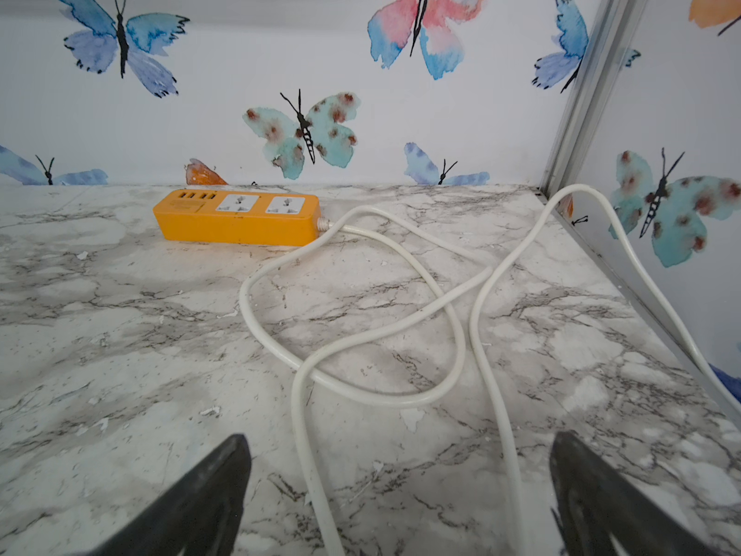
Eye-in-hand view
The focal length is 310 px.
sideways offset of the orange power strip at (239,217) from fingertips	left 15.4 cm
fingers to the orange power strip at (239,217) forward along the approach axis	23.6 cm
